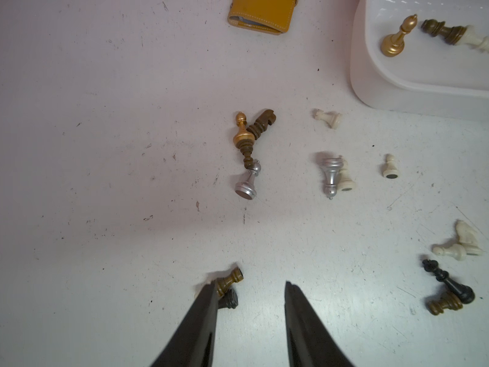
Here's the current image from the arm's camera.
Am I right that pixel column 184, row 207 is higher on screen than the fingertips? Yes.
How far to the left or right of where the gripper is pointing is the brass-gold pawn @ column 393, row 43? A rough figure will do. Approximately 17 centimetres right.
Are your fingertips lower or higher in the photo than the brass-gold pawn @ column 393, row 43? In the photo, the fingertips appear lower than the brass-gold pawn @ column 393, row 43.
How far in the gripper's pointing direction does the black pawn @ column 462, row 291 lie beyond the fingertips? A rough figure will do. 7 centimetres forward.
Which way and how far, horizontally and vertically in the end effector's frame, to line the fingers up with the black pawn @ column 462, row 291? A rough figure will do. It's 21 centimetres right and 10 centimetres down.
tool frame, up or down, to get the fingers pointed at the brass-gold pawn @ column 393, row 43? You'd move up.
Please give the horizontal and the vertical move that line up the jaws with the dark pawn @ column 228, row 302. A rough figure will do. That's 2 centimetres left and 11 centimetres down.
